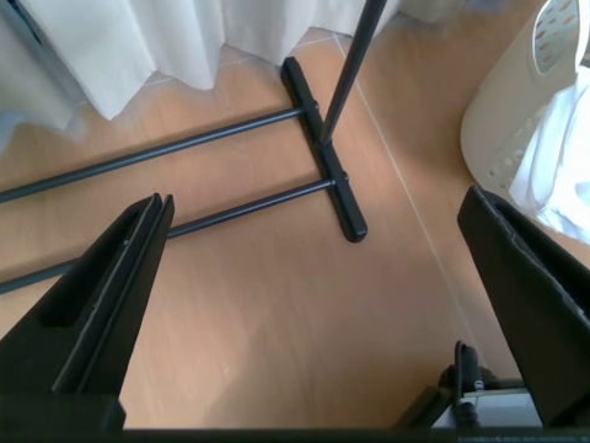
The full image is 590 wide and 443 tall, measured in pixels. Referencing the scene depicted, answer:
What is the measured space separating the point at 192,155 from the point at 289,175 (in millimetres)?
197

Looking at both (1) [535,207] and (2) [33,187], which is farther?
(2) [33,187]

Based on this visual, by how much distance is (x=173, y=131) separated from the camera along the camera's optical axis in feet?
2.647

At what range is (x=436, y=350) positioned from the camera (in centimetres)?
74.4

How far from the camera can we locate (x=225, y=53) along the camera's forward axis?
0.856m

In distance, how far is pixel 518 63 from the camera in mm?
624

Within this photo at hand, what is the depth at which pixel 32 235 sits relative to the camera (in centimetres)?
72.3

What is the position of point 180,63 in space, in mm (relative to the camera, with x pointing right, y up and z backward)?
(-212, 292, -735)

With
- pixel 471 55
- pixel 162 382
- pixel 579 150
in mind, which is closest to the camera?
pixel 579 150

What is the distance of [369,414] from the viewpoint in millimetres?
701

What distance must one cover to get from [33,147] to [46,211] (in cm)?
13.6

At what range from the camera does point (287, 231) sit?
77.5 centimetres

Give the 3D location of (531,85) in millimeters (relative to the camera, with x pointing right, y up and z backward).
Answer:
(339, 195, -580)

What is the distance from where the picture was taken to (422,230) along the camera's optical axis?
804 millimetres

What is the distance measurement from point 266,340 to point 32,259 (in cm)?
44.7

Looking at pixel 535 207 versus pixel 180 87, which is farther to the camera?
pixel 180 87

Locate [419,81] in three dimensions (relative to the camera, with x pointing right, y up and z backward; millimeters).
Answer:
(278, 313, -903)

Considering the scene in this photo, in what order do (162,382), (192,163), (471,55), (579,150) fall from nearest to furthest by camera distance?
(579,150)
(162,382)
(192,163)
(471,55)

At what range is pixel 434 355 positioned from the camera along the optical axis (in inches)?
29.15

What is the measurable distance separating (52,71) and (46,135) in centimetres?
17.8

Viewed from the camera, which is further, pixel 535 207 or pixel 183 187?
pixel 183 187

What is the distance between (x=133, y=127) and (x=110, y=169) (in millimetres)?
102

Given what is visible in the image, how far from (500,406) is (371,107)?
0.613 metres
